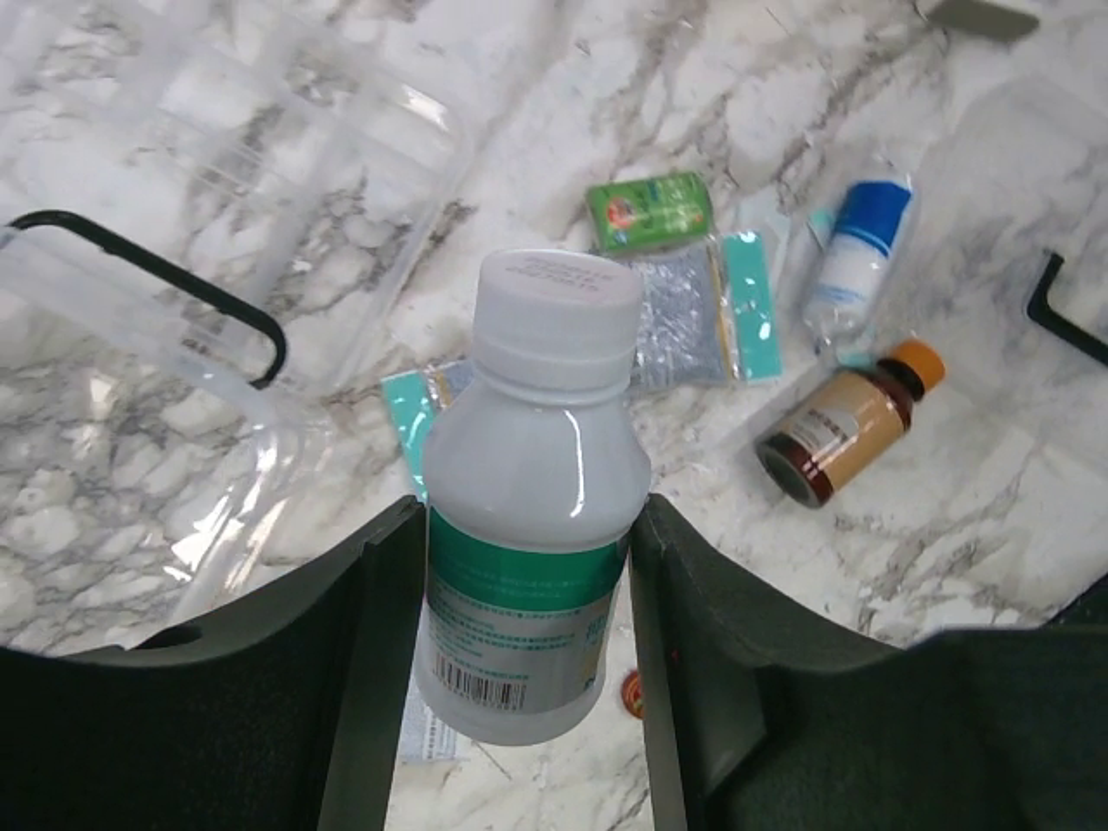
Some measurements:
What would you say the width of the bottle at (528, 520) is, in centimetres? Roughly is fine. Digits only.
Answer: 4
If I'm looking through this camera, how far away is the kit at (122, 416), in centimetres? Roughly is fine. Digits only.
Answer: 32
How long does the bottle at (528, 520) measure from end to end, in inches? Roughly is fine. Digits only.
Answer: 4
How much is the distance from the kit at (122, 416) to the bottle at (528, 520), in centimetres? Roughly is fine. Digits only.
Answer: 29
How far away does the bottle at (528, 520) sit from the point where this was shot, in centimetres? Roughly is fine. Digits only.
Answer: 12
